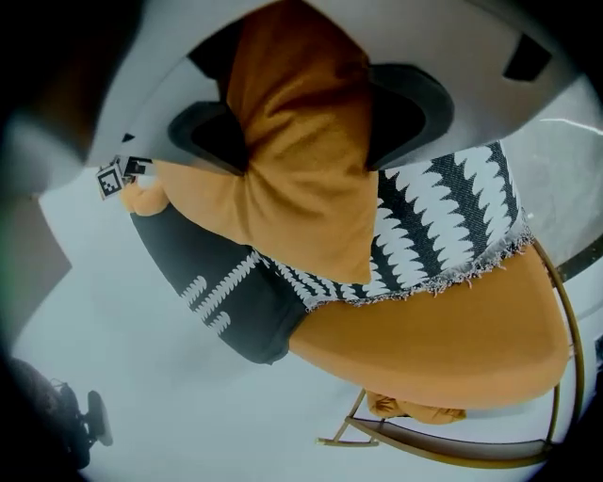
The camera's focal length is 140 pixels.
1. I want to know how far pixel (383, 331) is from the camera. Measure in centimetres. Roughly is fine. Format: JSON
{"answer_cm": 20}
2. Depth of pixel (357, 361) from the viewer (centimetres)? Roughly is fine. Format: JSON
{"answer_cm": 19}
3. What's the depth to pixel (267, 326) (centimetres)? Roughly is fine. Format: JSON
{"answer_cm": 36}
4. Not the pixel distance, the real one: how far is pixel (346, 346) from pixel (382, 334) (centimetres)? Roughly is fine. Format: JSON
{"answer_cm": 7}
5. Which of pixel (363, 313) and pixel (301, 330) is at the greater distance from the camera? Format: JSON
{"answer": "pixel (301, 330)"}
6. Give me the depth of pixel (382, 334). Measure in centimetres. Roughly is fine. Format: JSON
{"answer_cm": 20}
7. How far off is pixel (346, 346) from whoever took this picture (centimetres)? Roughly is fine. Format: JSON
{"answer_cm": 22}
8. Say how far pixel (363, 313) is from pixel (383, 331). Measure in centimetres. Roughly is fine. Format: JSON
{"answer_cm": 6}
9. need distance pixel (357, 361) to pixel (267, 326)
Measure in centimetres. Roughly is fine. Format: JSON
{"answer_cm": 27}
